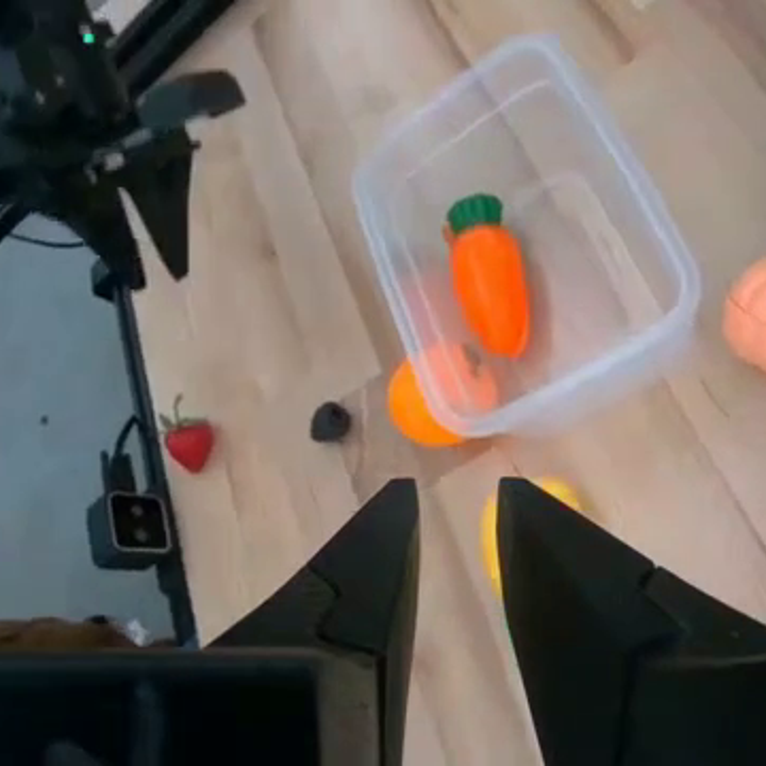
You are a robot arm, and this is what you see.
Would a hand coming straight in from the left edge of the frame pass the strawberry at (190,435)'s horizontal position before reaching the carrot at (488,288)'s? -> Yes
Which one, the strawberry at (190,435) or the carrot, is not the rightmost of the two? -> The strawberry
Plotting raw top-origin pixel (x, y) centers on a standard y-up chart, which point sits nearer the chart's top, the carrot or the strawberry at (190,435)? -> The strawberry
